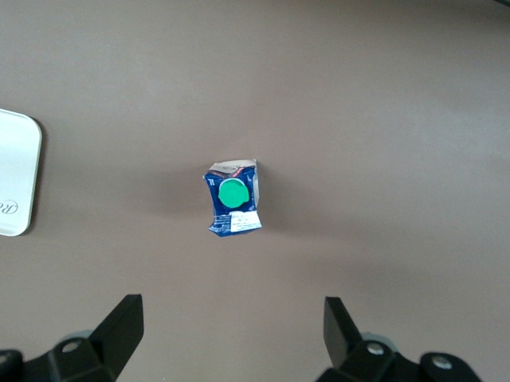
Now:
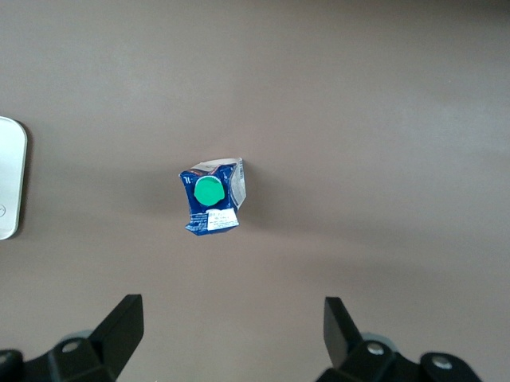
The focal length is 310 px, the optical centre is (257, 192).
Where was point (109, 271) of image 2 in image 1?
[121, 269]
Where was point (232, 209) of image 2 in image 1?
[255, 212]
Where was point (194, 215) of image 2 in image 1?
[217, 216]
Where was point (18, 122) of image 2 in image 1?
[33, 118]
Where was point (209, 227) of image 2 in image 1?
[233, 228]
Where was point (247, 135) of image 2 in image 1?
[262, 137]
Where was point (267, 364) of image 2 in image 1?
[275, 363]
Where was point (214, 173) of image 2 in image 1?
[238, 176]
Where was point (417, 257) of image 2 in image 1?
[424, 259]
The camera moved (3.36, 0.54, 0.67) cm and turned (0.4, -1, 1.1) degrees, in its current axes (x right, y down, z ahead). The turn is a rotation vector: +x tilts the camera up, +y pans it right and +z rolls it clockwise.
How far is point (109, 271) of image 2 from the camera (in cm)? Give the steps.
In image 1: (121, 269)
Lens distortion: small
Corrected for the turn = (121, 269) rotated by (-0.4, 1, -1.1) degrees = (129, 273)
Parallax in x = 129 − 109 = 20 px
Pixels from centre = 129 − 257 = -128 px
Depth = (focal length × move right − pixels from centre × move ahead) / parallax = (310 × 3.36 − (-128) × 0.67) / 20 = (1041.6 − (-85.76)) / 20 = 1127.36 / 20 = 56.4 cm
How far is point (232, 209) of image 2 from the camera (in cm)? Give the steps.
In image 1: (255, 212)
Lens distortion: small
Corrected for the turn = (255, 212) rotated by (-0.4, 1, -1.1) degrees = (261, 214)
Parallax in x = 261 − 232 = 29 px
Pixels from centre = 261 − 257 = 4 px
Depth = (focal length × move right − pixels from centre × move ahead) / parallax = (310 × 3.36 − 4 × 0.67) / 29 = (1041.6 − 2.68) / 29 = 1038.92 / 29 = 35.8 cm
